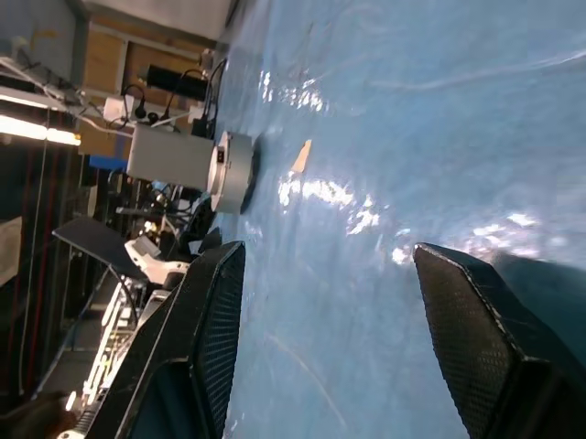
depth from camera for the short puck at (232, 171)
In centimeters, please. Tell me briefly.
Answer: 35.8 centimetres or so.
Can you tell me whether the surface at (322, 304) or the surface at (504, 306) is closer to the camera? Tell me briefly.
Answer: It's the surface at (504, 306).
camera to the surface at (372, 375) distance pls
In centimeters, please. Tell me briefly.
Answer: Roughly 13.9 centimetres from the viewpoint.
